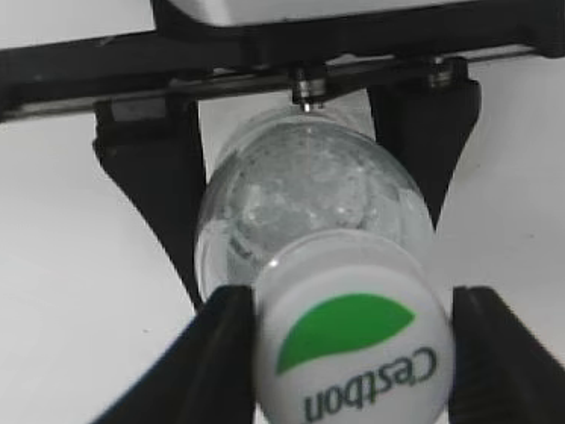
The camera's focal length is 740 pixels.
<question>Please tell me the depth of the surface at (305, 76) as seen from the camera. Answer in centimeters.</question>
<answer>~17.7cm</answer>
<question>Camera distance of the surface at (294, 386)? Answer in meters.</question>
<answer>~0.106m</answer>
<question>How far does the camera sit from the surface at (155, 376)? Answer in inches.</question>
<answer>~3.7in</answer>
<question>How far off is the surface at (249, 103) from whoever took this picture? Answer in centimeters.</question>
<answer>~27.6cm</answer>
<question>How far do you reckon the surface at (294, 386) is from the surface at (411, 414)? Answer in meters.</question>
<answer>~0.018m</answer>
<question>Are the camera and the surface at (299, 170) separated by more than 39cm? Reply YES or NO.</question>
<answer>NO</answer>
